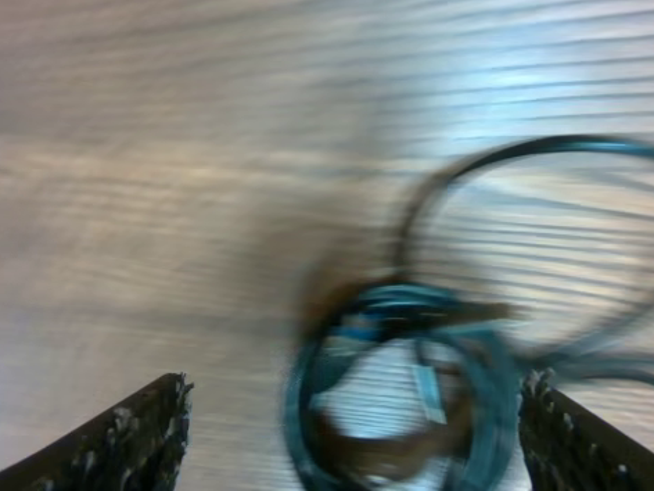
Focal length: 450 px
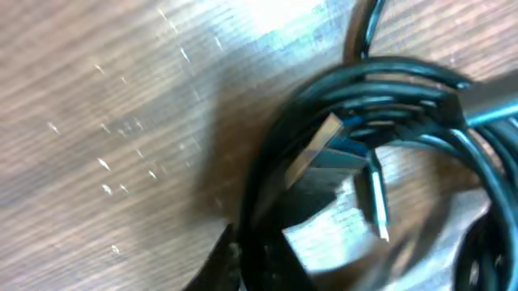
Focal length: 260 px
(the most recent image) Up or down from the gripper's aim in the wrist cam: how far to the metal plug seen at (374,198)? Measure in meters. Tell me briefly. It's 0.009 m up.
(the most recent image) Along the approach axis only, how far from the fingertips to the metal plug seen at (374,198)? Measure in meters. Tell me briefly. Roughly 0.011 m.
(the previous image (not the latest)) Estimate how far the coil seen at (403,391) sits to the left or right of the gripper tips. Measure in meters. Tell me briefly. Probably 0.020 m to the right.
